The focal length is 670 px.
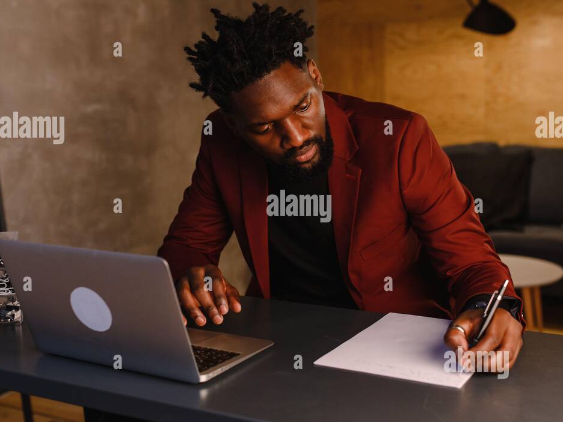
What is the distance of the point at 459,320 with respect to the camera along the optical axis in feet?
3.60

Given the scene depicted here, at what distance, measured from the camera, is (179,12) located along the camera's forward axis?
12.4 ft

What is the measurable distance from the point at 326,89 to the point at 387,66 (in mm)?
498

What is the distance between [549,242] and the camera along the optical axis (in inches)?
149

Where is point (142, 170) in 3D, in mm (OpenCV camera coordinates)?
(-731, -213, 3579)

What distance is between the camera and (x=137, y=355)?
1.03 metres

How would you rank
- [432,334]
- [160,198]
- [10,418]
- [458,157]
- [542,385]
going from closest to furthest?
[542,385] → [432,334] → [10,418] → [160,198] → [458,157]

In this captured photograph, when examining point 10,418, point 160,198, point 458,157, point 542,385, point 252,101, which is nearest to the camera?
point 542,385

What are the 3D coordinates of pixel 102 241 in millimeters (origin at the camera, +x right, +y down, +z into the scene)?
(-876, 150, 3316)

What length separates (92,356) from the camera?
110 cm

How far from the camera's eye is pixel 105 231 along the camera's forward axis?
3.34 metres

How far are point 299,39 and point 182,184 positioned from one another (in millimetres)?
2404

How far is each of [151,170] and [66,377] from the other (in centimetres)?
267

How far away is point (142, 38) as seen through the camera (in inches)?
139

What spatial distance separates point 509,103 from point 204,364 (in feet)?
13.4

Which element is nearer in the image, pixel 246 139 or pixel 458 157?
pixel 246 139

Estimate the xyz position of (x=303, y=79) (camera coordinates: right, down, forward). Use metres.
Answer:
(0.05, -0.29, 1.51)

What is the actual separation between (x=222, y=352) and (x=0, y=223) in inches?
66.2

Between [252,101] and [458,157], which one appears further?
[458,157]

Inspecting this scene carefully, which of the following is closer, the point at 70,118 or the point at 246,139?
the point at 246,139

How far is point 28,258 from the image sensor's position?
41.6 inches

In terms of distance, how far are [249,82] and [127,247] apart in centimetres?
219

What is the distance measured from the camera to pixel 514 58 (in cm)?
458
